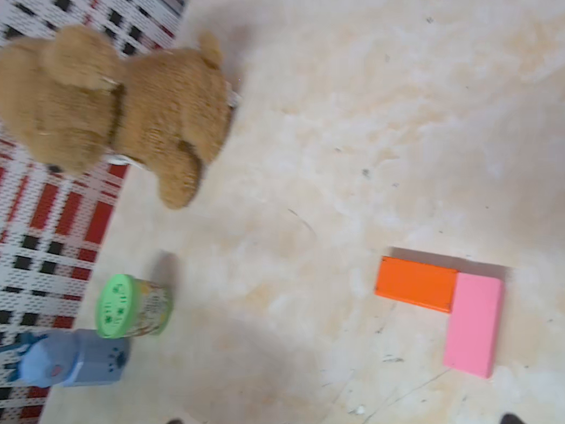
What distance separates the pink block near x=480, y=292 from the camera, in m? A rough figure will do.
Estimated at 0.24 m.
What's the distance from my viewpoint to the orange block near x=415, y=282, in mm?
I'd estimate 268 mm.
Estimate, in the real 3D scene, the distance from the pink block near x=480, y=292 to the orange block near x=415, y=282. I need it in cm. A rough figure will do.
About 5 cm.
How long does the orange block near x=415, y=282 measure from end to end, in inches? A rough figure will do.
2 in end to end.
